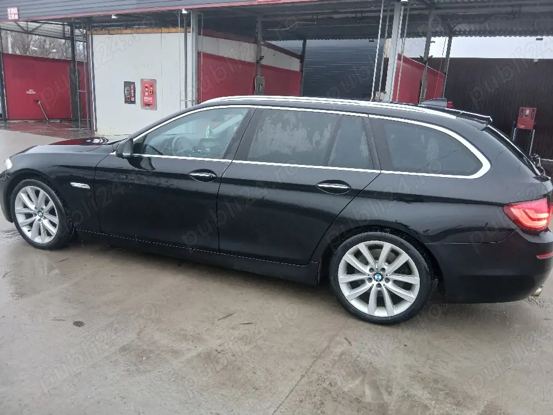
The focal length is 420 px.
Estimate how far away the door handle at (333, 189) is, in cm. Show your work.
Endpoints: (316, 186), (350, 188)
Physical span ≈ 22.1 cm
Span in pixels = sqrt((350 - 316)^2 + (188 - 186)^2) = 34 px
Distance = focal length * physical span / span in pixels = 420 * 22.1 / 34 = 273.0 cm
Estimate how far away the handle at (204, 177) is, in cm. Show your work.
Endpoints: (188, 173), (216, 178)
Physical span ≈ 20.0 cm
Span in pixels = sqrt((216 - 188)^2 + (178 - 173)^2) = 28 px
Distance = focal length * physical span / span in pixels = 420 * 20.0 / 28 = 300.0 cm
